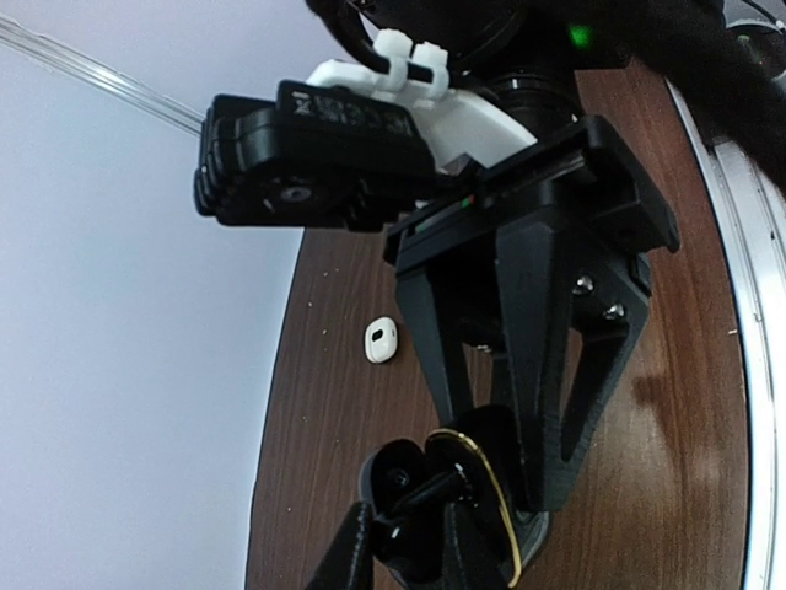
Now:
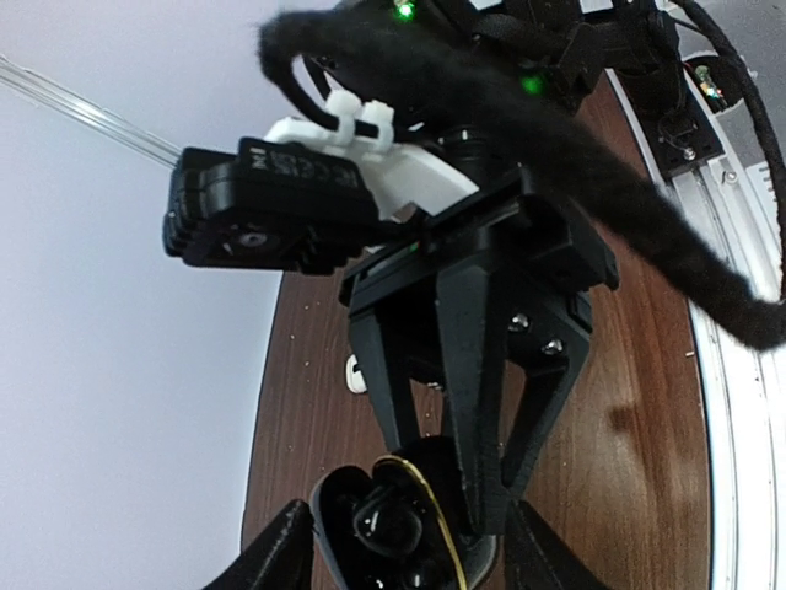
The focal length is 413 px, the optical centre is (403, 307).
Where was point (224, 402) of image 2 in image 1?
[238, 371]
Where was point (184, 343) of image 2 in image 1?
[199, 309]
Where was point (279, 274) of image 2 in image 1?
[299, 239]
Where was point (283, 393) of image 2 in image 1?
[298, 362]
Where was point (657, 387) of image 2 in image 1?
[697, 366]
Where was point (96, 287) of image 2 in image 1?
[109, 251]
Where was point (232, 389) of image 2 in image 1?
[247, 357]
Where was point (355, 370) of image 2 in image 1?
[375, 338]
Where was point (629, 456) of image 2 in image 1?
[663, 439]
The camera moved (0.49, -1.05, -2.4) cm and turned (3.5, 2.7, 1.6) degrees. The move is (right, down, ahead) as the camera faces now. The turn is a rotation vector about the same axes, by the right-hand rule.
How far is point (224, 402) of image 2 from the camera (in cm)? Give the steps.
Same point in image 1: (238, 371)
Lens distortion: too large to triangulate
Depth by eye ≈ 71.1 cm
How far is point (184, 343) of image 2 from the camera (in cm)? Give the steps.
Same point in image 1: (199, 309)
Lens distortion: too large to triangulate
Depth by eye ≈ 68.9 cm
